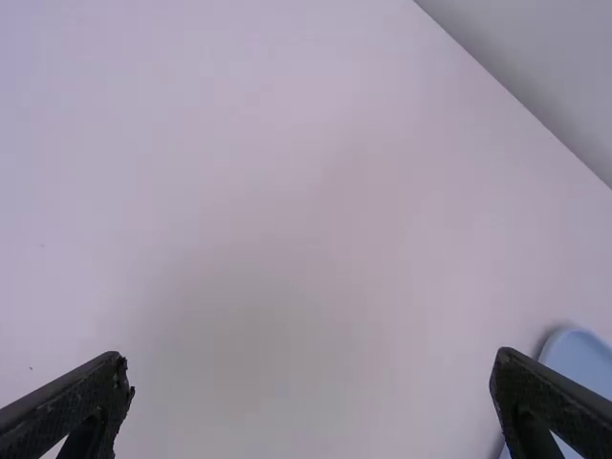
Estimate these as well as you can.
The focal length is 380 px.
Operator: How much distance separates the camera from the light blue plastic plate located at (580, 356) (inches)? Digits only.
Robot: 11.8
